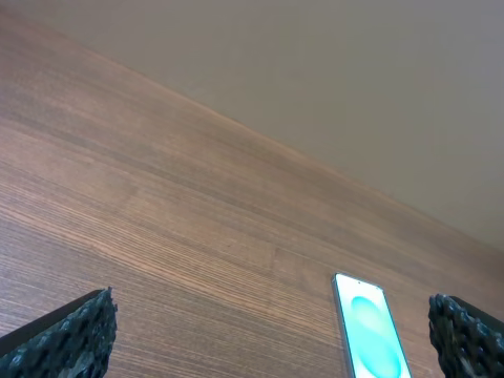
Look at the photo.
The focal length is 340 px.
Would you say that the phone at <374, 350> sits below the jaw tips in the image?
yes

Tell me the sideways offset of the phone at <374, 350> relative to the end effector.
92 millimetres to the right

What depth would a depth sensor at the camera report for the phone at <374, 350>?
329 millimetres

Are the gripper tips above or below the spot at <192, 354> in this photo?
above

